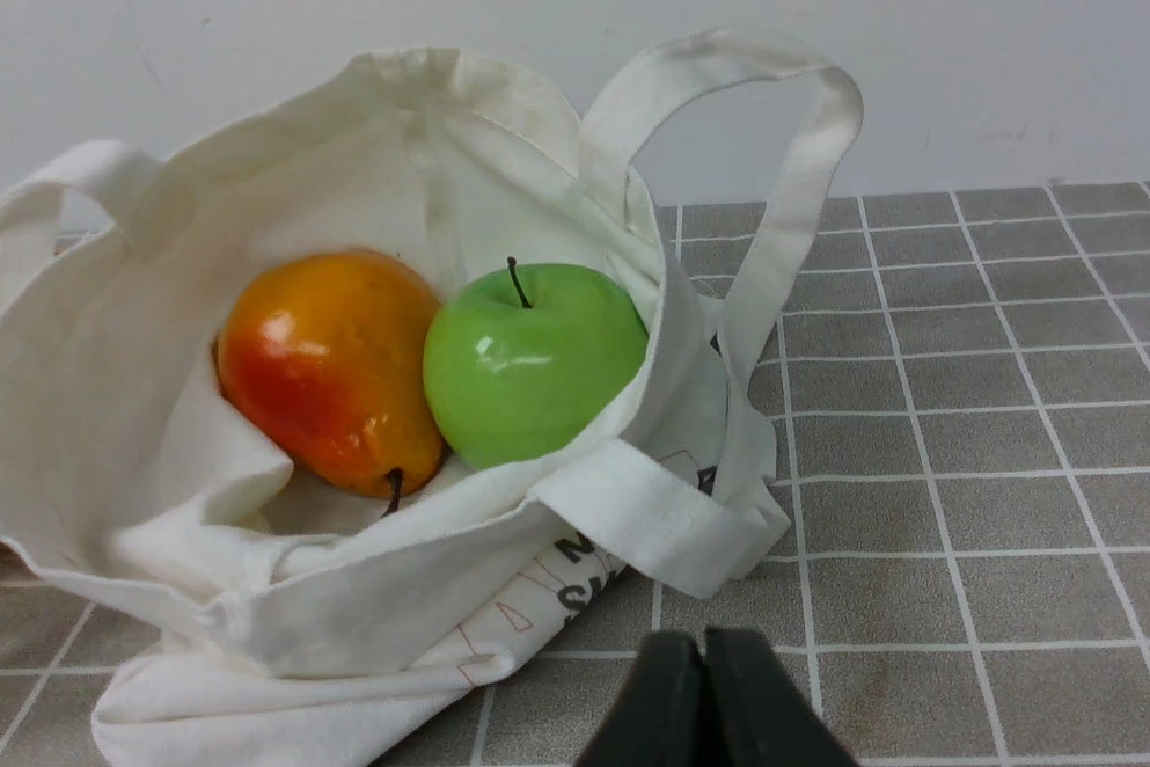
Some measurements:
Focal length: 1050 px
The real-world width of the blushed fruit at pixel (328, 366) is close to 8.7 centimetres.
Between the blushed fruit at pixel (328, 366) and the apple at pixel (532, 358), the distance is 7.1 centimetres.
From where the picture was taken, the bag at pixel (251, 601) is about 24.8 centimetres away.
